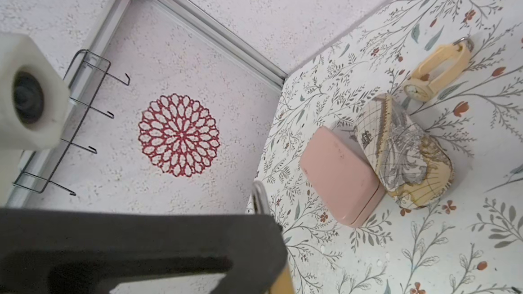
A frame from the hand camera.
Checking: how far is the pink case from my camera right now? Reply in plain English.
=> Its depth is about 36.3 centimeters.
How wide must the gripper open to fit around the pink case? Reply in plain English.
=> That'd be about 6.6 centimeters.
